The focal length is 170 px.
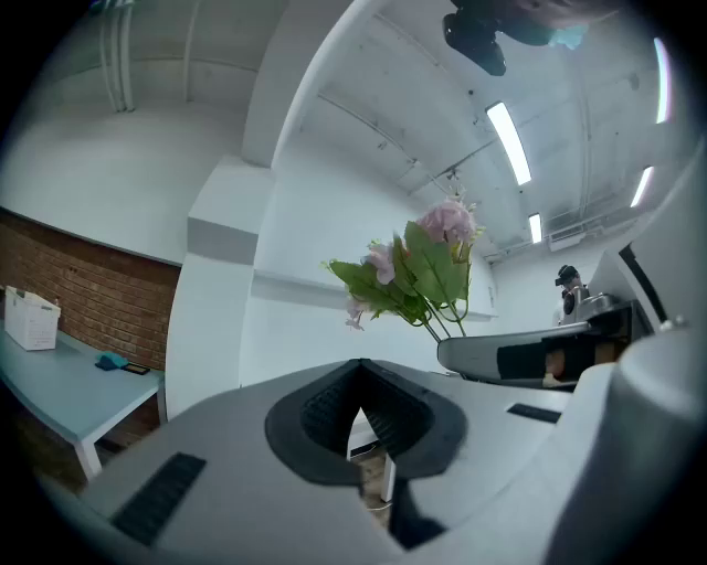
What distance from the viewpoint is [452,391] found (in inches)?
2.45

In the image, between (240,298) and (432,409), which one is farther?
(240,298)

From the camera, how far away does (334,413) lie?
0.07 meters

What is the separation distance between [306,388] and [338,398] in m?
0.02

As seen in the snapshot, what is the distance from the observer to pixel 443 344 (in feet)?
0.38

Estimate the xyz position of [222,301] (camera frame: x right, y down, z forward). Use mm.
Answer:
(-542, 86, 575)

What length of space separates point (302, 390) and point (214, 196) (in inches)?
32.77

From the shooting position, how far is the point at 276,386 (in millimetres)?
69

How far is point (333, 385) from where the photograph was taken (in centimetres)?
7.6

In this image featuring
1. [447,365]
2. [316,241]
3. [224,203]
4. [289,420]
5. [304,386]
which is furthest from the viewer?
[316,241]

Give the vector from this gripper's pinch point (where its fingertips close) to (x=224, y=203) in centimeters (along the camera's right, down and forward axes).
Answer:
(-56.1, -38.3, 45.5)

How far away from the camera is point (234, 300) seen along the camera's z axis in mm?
601

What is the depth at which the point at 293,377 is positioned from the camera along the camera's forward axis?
0.08m

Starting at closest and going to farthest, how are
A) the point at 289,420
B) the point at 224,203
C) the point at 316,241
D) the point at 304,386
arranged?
the point at 289,420, the point at 304,386, the point at 224,203, the point at 316,241

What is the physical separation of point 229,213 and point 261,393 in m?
0.80

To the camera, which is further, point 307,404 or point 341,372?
point 341,372

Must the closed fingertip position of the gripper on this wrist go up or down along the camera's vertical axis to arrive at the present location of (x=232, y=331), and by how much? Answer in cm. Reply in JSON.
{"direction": "down", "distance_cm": 15.6}

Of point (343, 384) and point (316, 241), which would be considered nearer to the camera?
point (343, 384)

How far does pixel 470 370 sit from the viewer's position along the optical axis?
0.09m

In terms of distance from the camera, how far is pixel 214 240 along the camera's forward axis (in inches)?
22.81

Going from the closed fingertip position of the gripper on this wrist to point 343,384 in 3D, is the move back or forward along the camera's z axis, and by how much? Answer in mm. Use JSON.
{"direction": "back", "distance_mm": 26}

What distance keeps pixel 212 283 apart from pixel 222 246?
0.16 m

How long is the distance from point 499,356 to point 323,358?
94.2cm

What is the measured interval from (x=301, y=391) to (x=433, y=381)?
6.5cm

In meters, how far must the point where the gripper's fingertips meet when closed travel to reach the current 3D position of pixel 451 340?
0.06

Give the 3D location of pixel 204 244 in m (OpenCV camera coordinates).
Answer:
(-0.635, -0.155, 0.557)

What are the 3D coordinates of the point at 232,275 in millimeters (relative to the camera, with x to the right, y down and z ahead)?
(-513, -23, 607)
